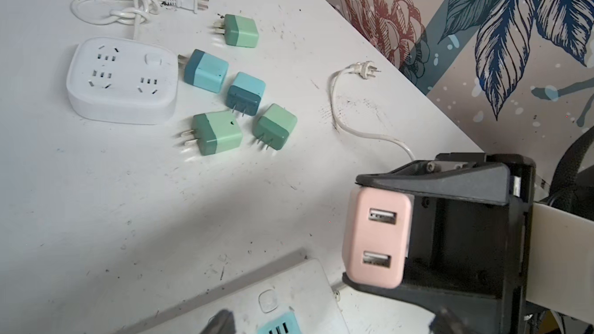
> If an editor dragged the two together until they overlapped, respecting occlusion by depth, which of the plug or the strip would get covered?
The strip.
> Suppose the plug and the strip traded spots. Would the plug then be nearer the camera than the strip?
No.
